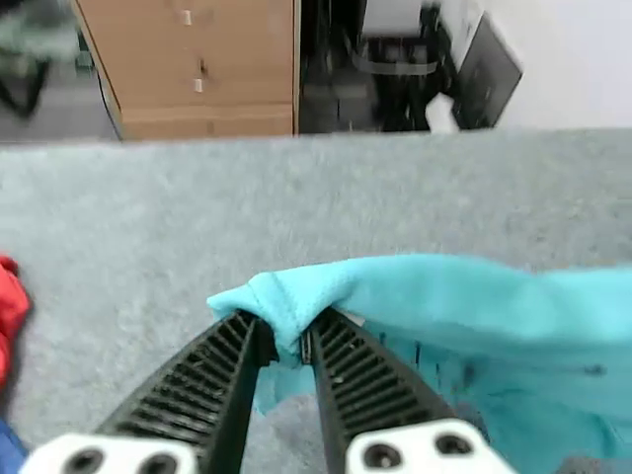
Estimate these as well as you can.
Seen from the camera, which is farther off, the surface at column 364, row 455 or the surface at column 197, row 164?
surface at column 197, row 164
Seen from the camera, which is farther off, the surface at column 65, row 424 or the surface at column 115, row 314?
surface at column 115, row 314
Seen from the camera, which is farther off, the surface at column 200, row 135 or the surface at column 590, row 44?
surface at column 200, row 135
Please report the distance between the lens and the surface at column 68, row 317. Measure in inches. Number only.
17.9
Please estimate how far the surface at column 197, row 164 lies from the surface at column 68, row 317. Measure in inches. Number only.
9.2
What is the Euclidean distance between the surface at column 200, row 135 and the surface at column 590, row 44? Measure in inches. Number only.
39.6
